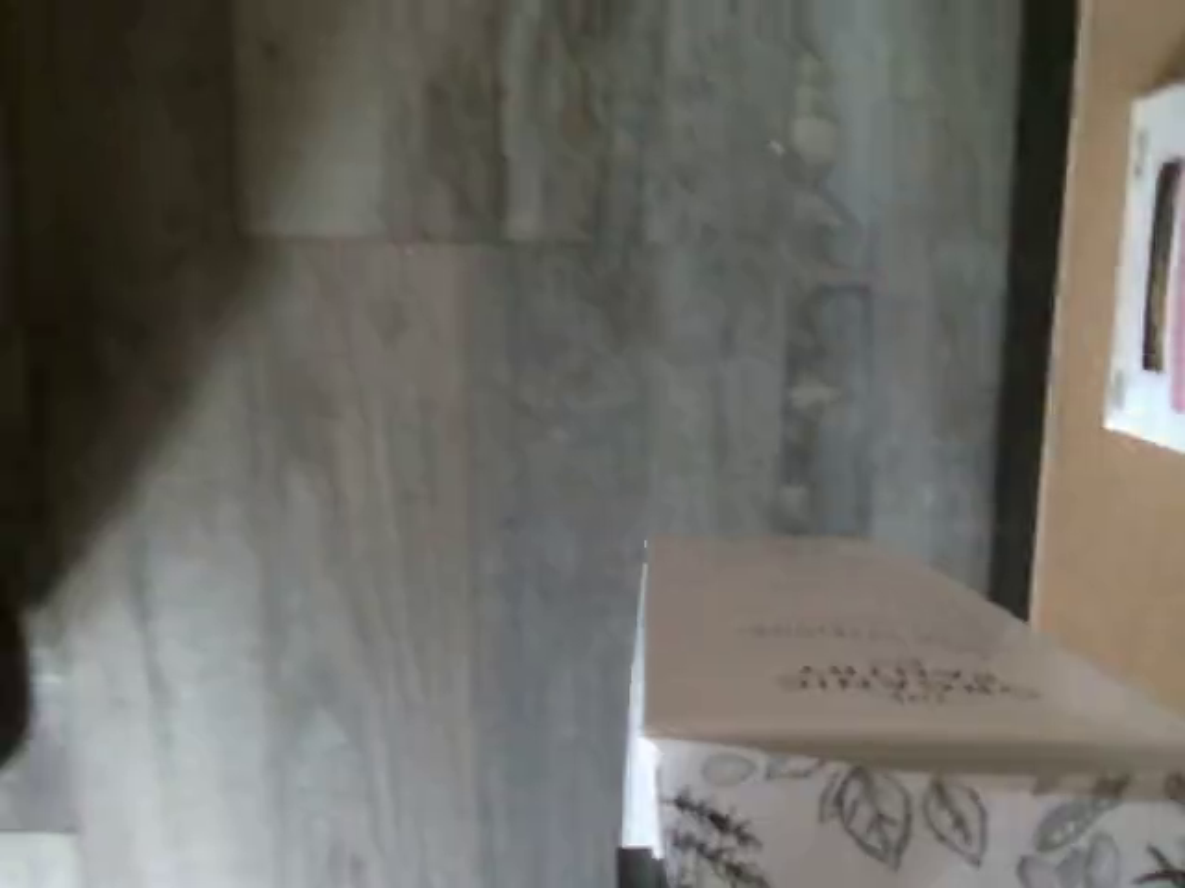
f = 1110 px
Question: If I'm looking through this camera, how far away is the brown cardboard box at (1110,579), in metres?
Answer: 0.438 metres

